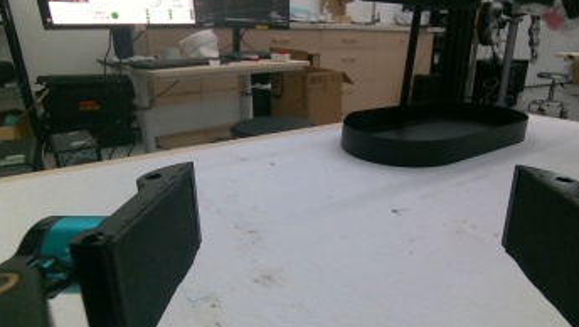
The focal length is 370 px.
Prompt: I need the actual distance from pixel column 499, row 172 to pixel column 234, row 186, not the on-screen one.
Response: 27.5 centimeters.

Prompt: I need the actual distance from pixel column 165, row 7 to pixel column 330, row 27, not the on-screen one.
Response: 119.5 centimeters.

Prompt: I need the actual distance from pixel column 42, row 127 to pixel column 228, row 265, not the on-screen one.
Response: 228.1 centimeters.

